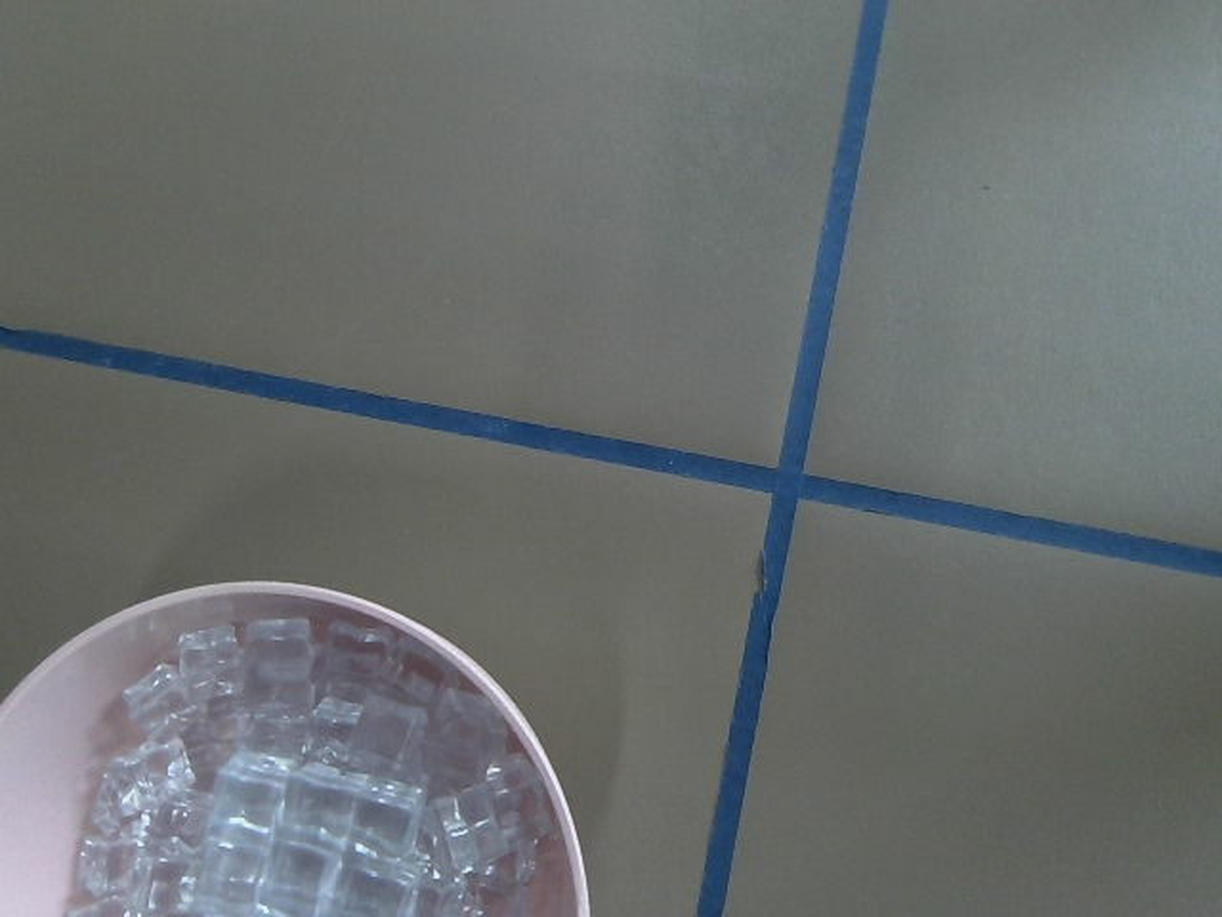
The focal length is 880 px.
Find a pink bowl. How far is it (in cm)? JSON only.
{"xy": [65, 726], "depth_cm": 29.5}
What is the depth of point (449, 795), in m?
0.30
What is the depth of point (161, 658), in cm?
30.8
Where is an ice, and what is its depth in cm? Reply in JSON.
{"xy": [159, 707], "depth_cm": 30.9}
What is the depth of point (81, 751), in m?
0.31
